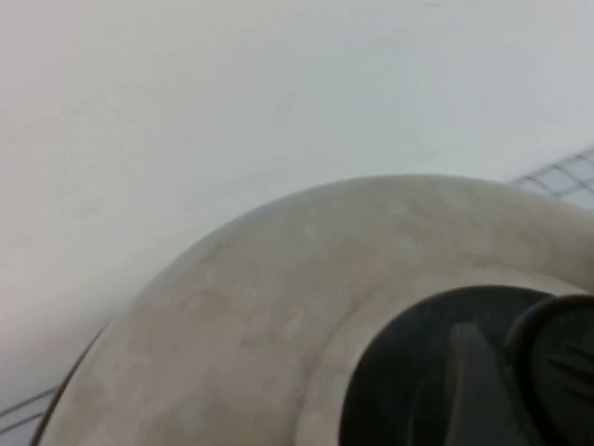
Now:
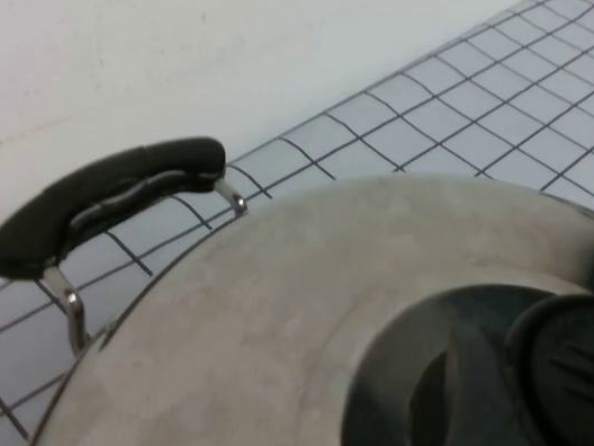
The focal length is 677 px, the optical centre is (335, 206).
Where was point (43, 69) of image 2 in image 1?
[317, 168]
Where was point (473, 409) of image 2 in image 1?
on the gripper
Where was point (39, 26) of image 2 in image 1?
[321, 144]
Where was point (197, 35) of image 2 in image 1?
[398, 149]
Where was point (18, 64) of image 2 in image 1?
[307, 165]
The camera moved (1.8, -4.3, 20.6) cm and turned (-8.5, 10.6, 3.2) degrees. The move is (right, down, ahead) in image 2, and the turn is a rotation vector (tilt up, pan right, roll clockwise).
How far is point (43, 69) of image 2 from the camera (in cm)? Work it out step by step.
Same point in image 1: (317, 168)
Lens distortion: small
Without the rotation = (317, 168) rotated by (8.5, -10.6, -3.2) degrees = (183, 68)
Shift in x = 183 - 43 = 140 px
Pixels from centre = 183 - 335 = -152 px
Depth = (focal length * move right - pixels from centre * move ahead) / shift = (677 * 1.8 - (-152) * 20.6) / 140 = (1218.6 - (-3131.2)) / 140 = 4349.8 / 140 = 31.1 cm
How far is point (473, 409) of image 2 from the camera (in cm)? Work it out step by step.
Same point in image 1: it moves with the camera, so can't triangulate
Depth by eye ~ 8.4 cm
